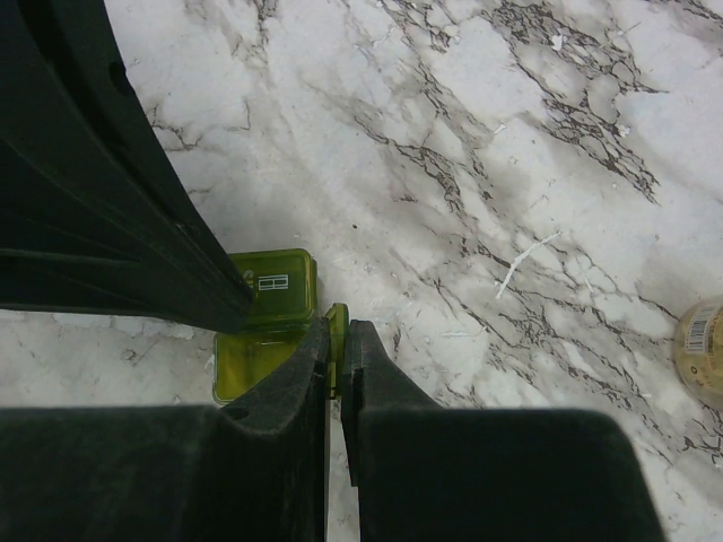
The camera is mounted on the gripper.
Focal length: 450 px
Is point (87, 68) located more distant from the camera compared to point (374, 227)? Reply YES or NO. NO
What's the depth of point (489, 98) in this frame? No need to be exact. approx. 213 millimetres
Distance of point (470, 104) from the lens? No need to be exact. approx. 213 millimetres
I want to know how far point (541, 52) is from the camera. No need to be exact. approx. 218 millimetres
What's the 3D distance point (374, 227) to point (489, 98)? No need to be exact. approx. 85 millimetres
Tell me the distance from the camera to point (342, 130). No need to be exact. approx. 210 millimetres
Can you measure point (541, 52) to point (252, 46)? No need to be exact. approx. 143 millimetres
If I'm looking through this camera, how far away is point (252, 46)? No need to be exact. approx. 219 millimetres
